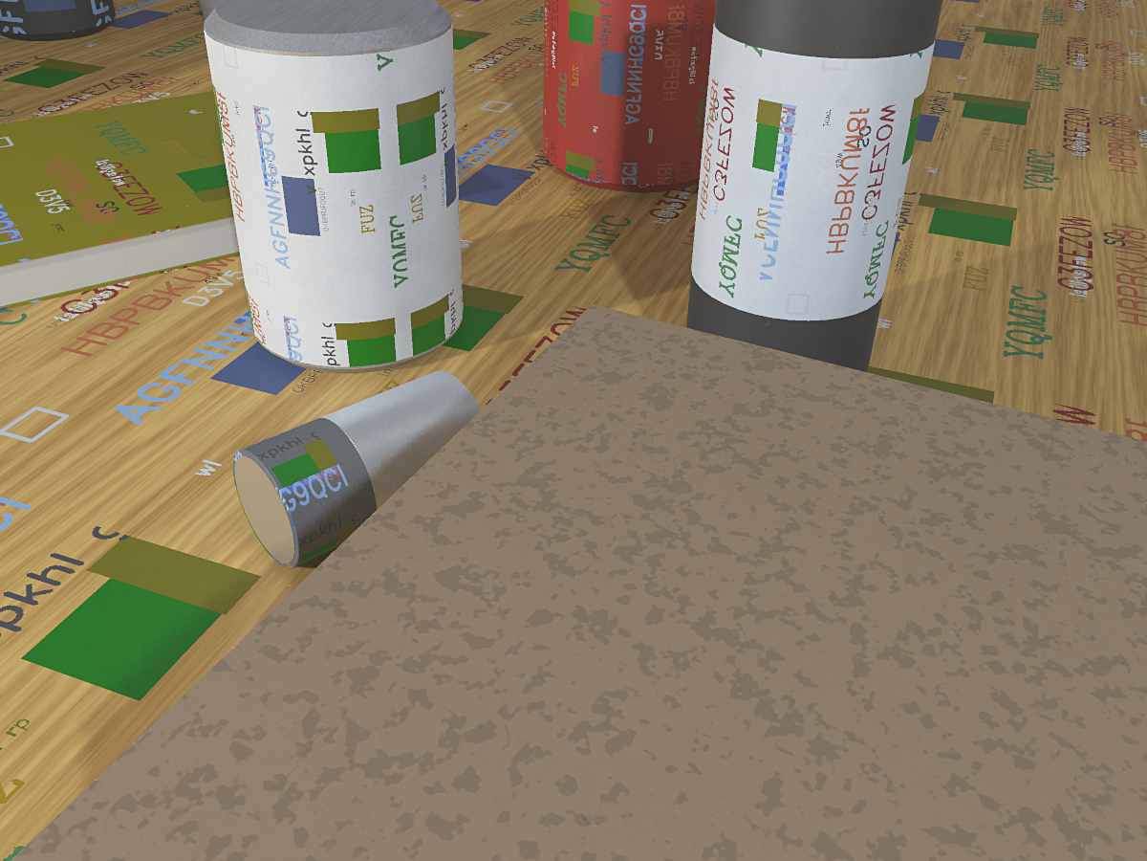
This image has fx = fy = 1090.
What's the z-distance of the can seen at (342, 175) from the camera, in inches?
12.7 inches
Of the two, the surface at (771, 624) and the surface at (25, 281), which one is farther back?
The surface at (25, 281)
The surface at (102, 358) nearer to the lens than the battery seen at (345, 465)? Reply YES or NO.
NO
